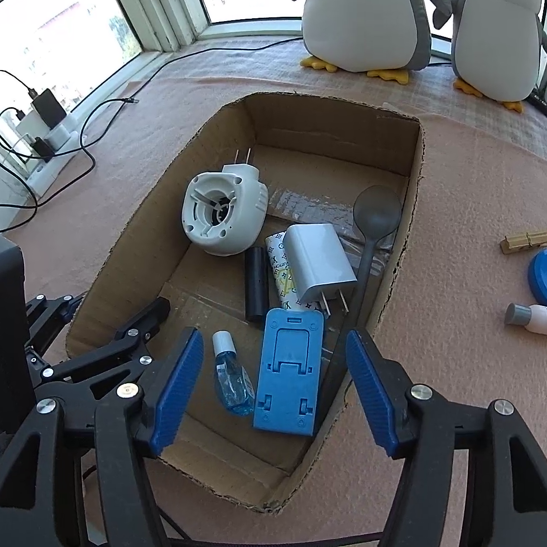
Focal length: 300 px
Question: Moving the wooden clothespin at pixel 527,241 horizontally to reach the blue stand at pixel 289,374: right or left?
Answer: left

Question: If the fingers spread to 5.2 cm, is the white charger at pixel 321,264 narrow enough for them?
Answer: yes

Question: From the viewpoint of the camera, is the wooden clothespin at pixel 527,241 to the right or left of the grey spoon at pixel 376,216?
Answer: right

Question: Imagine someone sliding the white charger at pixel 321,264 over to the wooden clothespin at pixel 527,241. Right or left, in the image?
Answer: right

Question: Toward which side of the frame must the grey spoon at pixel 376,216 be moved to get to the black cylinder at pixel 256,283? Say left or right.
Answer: left

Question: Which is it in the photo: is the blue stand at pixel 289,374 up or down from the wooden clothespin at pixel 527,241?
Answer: down

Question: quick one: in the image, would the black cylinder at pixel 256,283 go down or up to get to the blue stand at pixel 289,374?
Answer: down

